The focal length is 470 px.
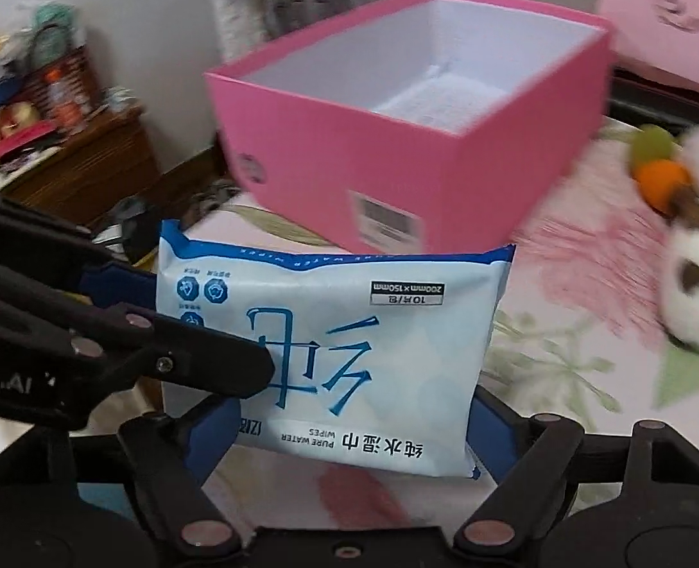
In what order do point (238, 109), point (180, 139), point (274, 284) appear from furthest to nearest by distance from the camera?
1. point (180, 139)
2. point (238, 109)
3. point (274, 284)

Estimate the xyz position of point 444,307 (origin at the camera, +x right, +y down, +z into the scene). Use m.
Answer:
(0.027, 0.007, 0.134)

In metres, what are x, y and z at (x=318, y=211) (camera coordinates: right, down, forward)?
(-0.021, -0.048, 0.316)

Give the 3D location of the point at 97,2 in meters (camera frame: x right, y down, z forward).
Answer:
(-0.763, -0.859, 1.125)

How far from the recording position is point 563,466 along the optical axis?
7.4 cm

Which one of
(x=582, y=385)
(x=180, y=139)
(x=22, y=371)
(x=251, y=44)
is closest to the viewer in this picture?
(x=22, y=371)

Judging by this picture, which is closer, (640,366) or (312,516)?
(312,516)

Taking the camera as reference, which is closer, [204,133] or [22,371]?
[22,371]

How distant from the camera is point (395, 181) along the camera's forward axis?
0.800 ft

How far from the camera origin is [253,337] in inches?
5.46

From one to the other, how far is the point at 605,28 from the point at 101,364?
17.53 inches

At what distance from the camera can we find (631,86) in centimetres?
75.1

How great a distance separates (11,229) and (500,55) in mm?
459

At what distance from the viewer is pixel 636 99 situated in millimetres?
731

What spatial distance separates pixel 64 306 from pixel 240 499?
0.508 ft

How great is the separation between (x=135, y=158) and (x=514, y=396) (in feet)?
3.86

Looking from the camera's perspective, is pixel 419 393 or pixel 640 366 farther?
pixel 640 366

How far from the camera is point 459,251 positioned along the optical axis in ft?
0.84

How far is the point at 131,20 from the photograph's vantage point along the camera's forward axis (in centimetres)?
123.6

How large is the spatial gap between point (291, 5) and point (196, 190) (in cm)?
74.9

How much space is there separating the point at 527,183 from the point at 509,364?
117 millimetres

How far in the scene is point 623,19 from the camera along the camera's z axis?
2.287 ft

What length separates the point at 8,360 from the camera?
6.9 centimetres
